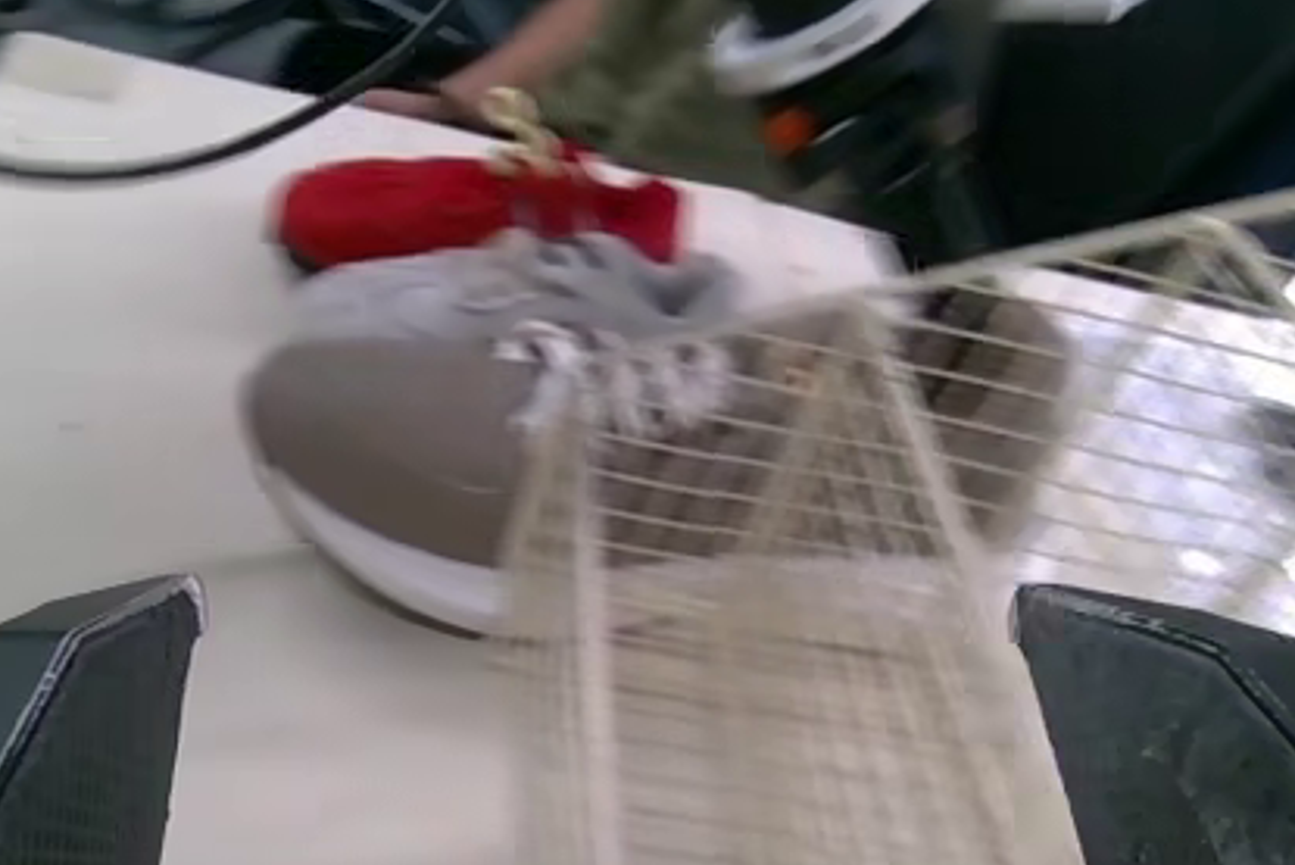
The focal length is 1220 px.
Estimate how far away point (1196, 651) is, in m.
0.08
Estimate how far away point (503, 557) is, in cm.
34.2
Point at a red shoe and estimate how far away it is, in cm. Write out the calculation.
Location: (351, 210)
Endpoints: (278, 215), (677, 204)
Size in pixels = sqrt((677 - 278)**2 + (215 - 204)**2) = 399 px
Actual size ~ 15.9 cm
Distance = focal length * actual size / size in pixels = 1220 * 15.9 / 399 = 48.6 cm
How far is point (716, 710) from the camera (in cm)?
35.5
